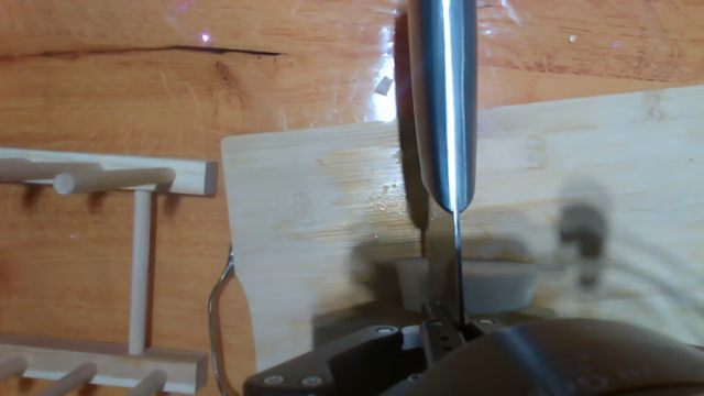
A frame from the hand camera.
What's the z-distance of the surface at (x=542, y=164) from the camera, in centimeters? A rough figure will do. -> 28 cm
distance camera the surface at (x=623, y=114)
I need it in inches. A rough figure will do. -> 11 in
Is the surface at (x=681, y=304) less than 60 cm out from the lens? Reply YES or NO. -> YES
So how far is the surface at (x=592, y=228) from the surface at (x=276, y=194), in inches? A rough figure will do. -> 7 in
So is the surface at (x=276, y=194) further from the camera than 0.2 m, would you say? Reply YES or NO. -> YES
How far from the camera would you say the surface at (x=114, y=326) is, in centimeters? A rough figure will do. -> 31 cm
